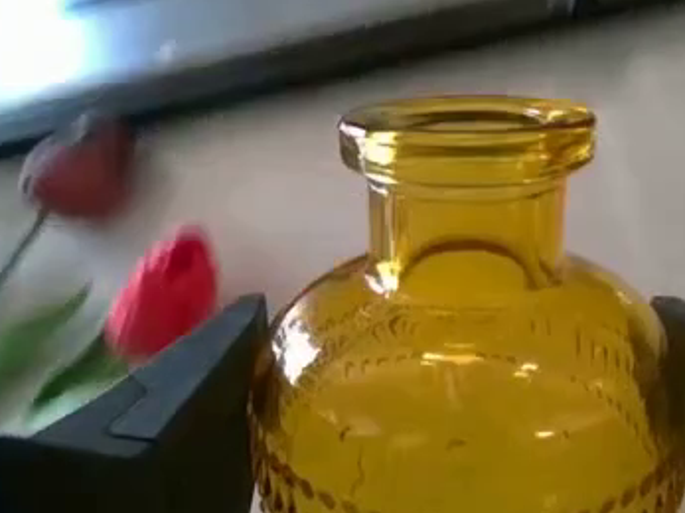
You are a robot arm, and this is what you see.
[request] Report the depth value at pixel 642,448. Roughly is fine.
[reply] ~7 cm
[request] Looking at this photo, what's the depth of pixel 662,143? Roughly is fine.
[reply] ~21 cm
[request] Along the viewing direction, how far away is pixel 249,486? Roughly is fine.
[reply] ~8 cm
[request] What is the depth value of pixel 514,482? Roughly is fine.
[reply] ~7 cm
